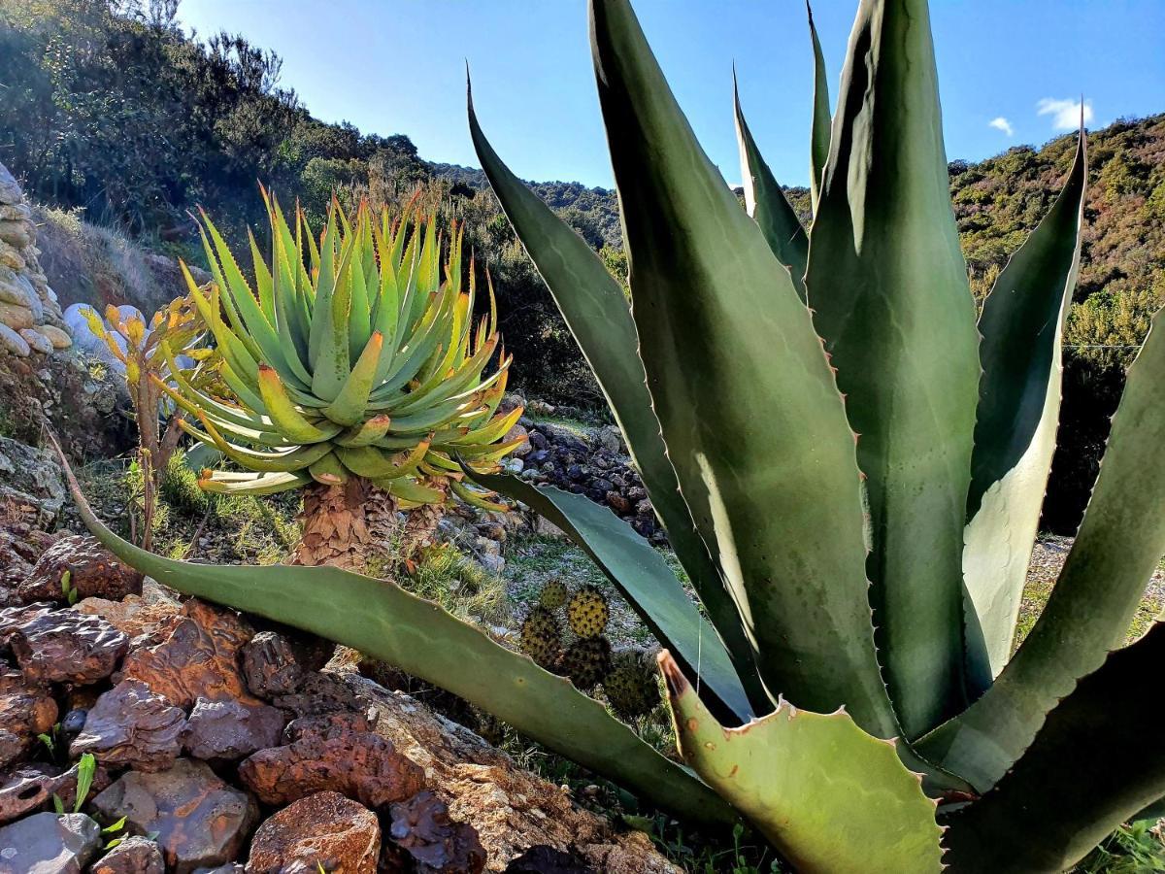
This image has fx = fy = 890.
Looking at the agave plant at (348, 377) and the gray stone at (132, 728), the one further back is the agave plant.
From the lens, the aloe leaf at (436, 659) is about 1.2 m away.
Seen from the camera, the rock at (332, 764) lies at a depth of 1.2 m.
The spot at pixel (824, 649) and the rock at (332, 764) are 0.7 m apart.
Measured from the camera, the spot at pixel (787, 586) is 1.1 m away.
